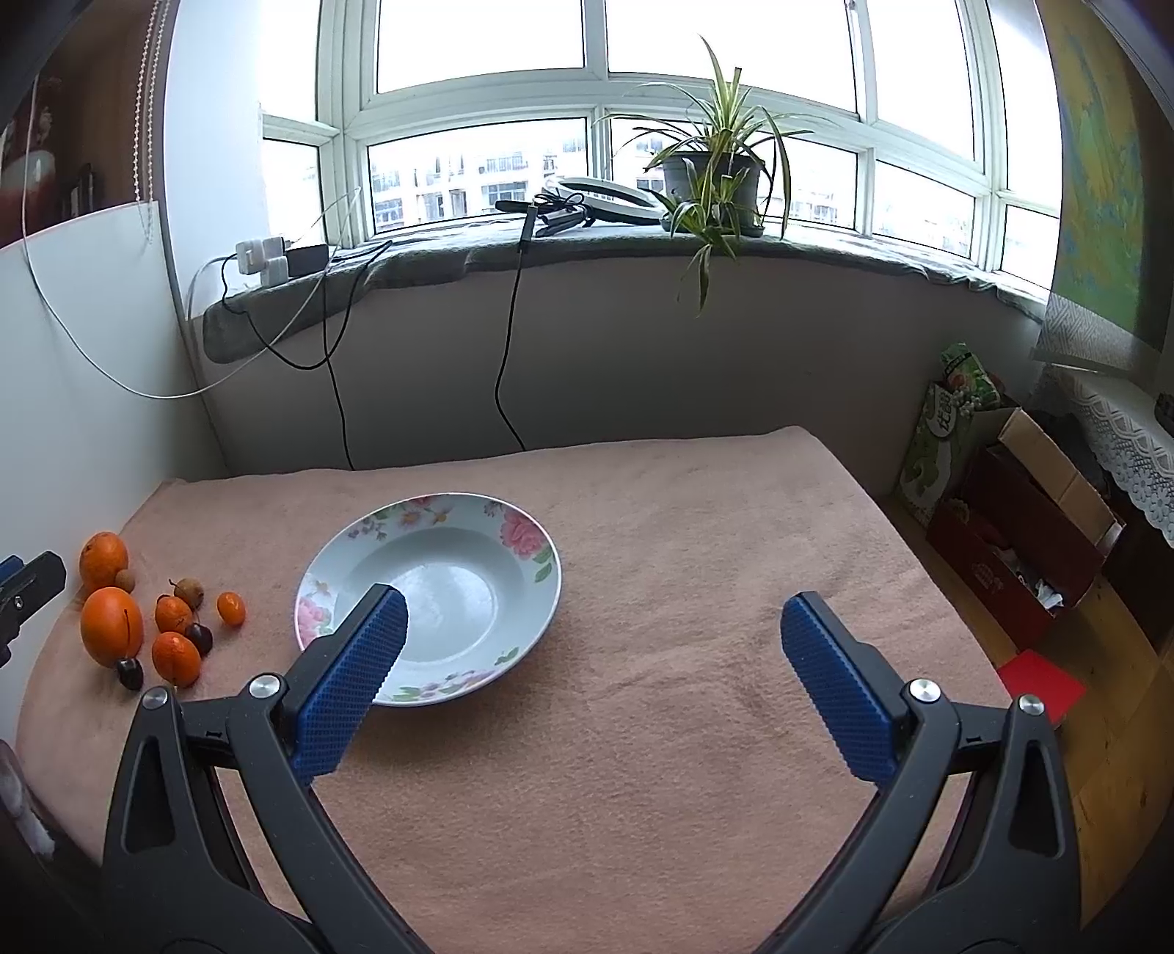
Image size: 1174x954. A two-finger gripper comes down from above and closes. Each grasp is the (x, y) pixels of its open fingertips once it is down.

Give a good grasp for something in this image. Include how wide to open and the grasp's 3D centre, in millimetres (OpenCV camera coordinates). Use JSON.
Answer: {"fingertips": [[214, 629], [253, 595]], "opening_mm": 46, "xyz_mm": [-276, 115, 255]}

